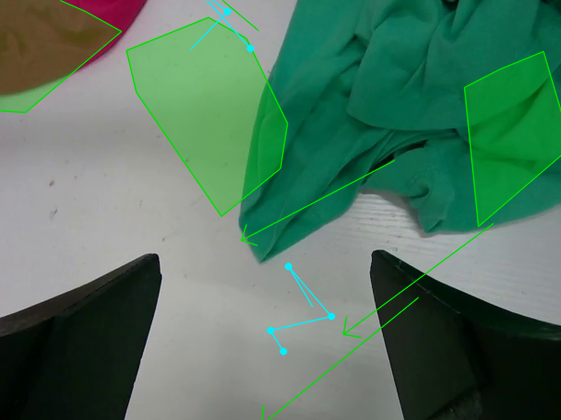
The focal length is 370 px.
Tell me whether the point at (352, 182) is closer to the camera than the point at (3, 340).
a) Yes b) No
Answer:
b
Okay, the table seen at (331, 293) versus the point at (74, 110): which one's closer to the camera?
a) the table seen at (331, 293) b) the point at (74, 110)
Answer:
a
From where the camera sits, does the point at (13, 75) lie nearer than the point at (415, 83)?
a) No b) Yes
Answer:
a
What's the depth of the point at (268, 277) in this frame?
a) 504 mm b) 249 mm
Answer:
b
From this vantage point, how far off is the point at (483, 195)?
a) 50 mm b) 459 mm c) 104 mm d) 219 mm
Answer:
d
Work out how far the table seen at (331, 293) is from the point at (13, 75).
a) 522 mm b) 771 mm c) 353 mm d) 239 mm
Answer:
c
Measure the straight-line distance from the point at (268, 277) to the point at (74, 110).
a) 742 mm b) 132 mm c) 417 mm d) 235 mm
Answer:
d
